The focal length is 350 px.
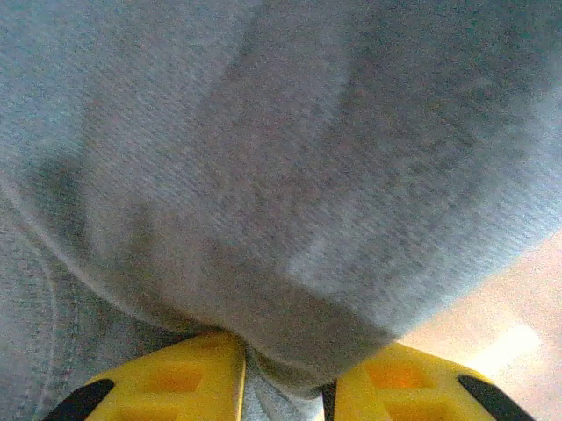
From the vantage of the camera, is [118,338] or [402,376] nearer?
[402,376]

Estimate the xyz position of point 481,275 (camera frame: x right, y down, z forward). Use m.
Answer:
(0.035, 0.011, 0.058)

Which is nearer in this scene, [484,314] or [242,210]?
[242,210]

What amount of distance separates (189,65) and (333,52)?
28 mm

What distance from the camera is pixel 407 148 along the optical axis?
0.06 metres

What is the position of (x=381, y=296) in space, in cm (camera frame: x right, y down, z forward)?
(1.8, 1.5, 6.0)

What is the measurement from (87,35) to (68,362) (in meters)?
0.08

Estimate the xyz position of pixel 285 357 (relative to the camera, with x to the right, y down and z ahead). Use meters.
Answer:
(0.002, 0.029, 0.069)

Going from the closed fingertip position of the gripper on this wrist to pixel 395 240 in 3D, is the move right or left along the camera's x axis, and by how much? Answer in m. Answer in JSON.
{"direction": "right", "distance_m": 0.019}

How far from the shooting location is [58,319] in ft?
0.28

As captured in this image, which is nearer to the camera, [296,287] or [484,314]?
[296,287]

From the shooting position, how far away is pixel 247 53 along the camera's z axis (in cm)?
6.5

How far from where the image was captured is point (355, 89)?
0.06 metres

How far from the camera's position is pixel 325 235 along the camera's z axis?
0.06m

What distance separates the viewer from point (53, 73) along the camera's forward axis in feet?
0.23

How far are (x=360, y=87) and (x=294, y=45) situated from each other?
1.5 centimetres

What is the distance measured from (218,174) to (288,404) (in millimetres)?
66

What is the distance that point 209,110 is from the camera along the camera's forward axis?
2.60 inches

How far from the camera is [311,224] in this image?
62 millimetres

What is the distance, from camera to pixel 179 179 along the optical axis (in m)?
0.07

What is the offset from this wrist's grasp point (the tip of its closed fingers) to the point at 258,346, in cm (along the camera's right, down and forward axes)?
(-0.5, -0.7, -2.1)

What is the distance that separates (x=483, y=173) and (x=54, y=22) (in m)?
0.09

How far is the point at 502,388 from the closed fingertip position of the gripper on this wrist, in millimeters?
62

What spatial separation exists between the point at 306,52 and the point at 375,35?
12mm
